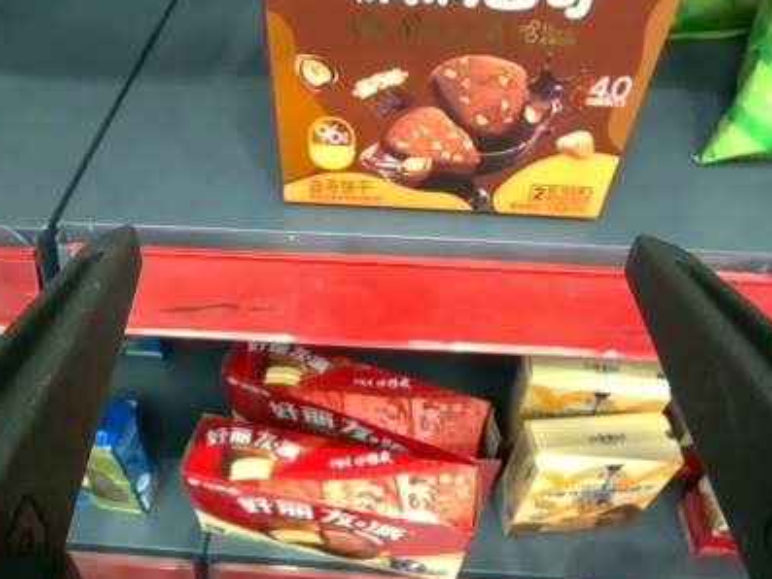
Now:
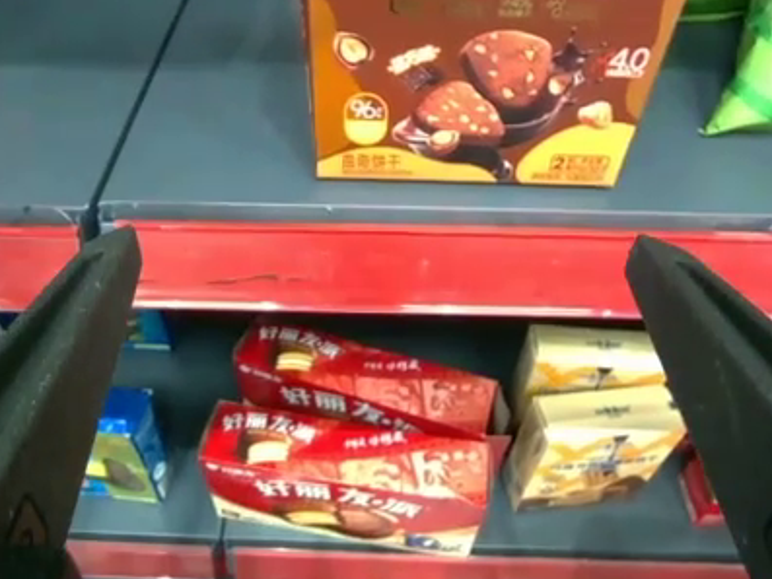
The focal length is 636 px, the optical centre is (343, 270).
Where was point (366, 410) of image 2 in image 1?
[354, 428]
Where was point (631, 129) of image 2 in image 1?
[614, 160]
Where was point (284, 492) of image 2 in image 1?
[267, 510]
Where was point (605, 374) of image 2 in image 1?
[602, 398]
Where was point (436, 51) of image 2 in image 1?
[404, 75]
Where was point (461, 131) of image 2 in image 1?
[433, 158]
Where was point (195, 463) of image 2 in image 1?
[179, 477]
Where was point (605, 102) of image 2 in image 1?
[586, 131]
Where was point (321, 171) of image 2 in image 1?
[289, 196]
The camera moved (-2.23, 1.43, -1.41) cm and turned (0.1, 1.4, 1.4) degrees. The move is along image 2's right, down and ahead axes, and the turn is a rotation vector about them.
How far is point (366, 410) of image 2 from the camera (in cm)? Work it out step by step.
Same point in image 1: (354, 428)
Lens distortion: small
Corrected for the turn = (354, 428) rotated by (-0.1, -1.4, -1.4) degrees = (342, 429)
Disparity in x = 342 - 366 = -24 px
Pixels from centre = 342 - 343 = -1 px
Depth = (focal length · move right - pixels from centre · move ahead) / disparity = (636 · (-2.23) - (-1) · (-1.41)) / (-24) = (-1418.28 - 1.41) / (-24) = -1419.69 / (-24) = 59.2 cm
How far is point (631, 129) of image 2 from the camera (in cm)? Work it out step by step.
Same point in image 1: (614, 160)
Lens distortion: small
Corrected for the turn = (614, 160) rotated by (-0.1, -1.4, -1.4) degrees = (593, 156)
Disparity in x = 593 - 631 = -38 px
Pixels from centre = 593 - 343 = 250 px
Depth = (focal length · move right - pixels from centre · move ahead) / disparity = (636 · (-2.23) - 250 · (-1.41)) / (-38) = (-1418.28 - (-352.5)) / (-38) = -1065.78 / (-38) = 28.0 cm
